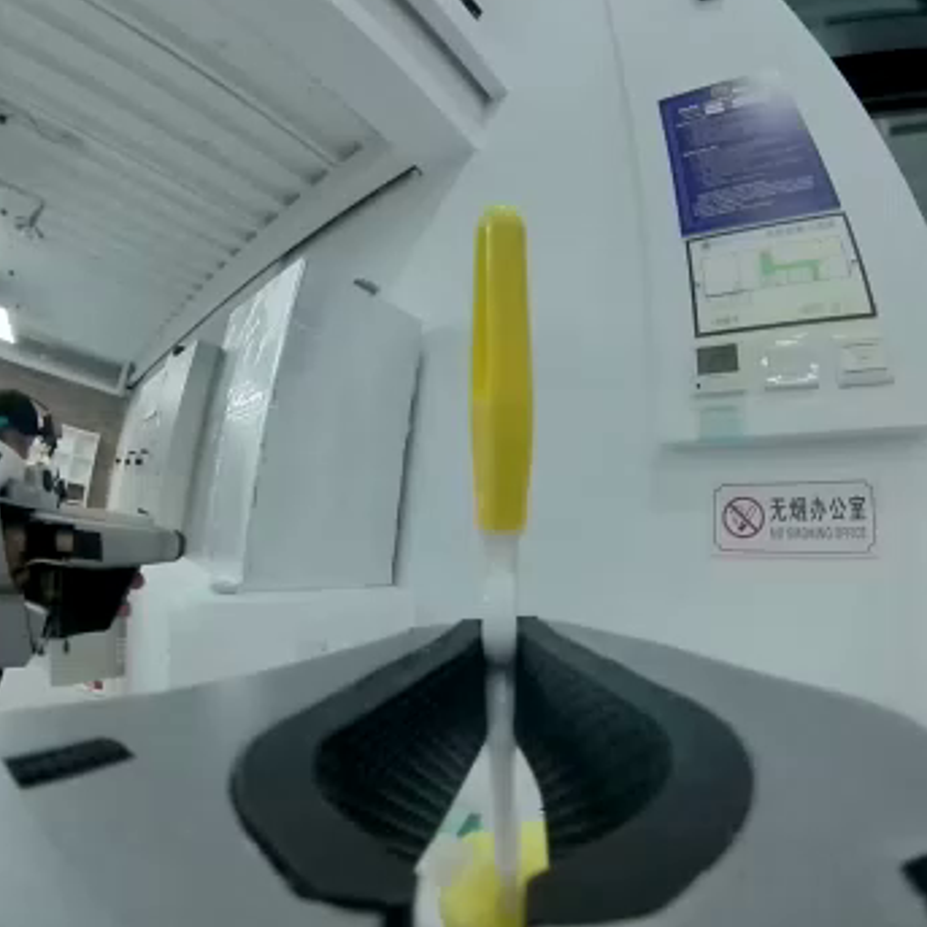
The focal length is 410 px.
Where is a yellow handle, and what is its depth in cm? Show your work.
Location: (504, 295)
Endpoints: (501, 209), (501, 531)
Size in pixels = 531 - 209 = 322 px
Real size ≈ 9.1 cm
Depth = focal length * real size / size in pixels = 410 * 9.1 / 322 = 11.6 cm
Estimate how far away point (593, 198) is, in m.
0.920
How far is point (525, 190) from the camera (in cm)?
106.1
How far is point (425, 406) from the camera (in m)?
1.028
